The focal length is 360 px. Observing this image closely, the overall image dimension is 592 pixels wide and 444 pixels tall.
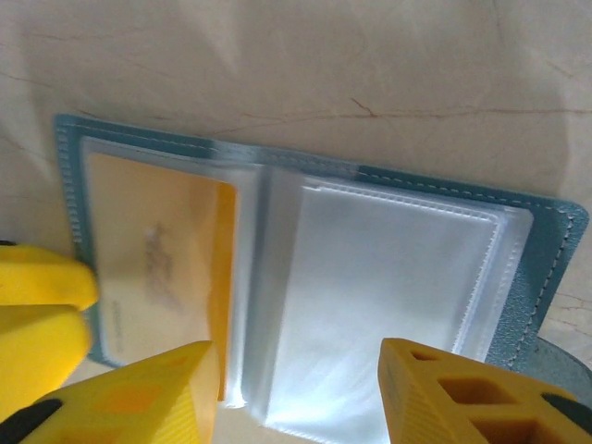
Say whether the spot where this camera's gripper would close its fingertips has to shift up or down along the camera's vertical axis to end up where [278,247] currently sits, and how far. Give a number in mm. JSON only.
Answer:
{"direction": "up", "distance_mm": 28}

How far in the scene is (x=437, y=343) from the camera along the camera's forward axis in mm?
107

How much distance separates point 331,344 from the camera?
115 millimetres

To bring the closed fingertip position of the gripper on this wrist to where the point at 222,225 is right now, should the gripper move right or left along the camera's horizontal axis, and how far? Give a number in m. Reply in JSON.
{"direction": "left", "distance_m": 0.023}

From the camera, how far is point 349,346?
0.114 m

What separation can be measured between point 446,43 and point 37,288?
152 mm

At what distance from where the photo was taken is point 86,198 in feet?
0.431

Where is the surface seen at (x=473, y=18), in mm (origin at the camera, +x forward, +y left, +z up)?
(87, -44, 50)

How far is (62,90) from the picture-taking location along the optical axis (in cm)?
12.1

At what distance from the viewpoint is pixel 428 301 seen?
0.103 metres

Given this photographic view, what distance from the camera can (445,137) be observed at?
3.82 inches

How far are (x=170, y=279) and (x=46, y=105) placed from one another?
0.243ft

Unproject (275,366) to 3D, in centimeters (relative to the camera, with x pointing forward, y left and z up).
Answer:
(12.3, 0.6, -4.9)

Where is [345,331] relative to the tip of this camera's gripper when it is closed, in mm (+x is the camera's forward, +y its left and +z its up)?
(20, -15, 1)

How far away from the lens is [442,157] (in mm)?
99

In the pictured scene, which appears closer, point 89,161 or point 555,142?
point 555,142

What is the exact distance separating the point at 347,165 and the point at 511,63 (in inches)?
1.85

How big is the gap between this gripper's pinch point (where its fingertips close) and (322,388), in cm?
3.7

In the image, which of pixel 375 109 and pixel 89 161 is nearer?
pixel 375 109

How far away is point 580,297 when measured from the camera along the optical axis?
0.333 ft

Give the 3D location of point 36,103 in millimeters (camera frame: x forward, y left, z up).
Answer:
(125, 89, 42)

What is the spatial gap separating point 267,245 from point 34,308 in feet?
0.223

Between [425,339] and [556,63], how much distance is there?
7.9cm
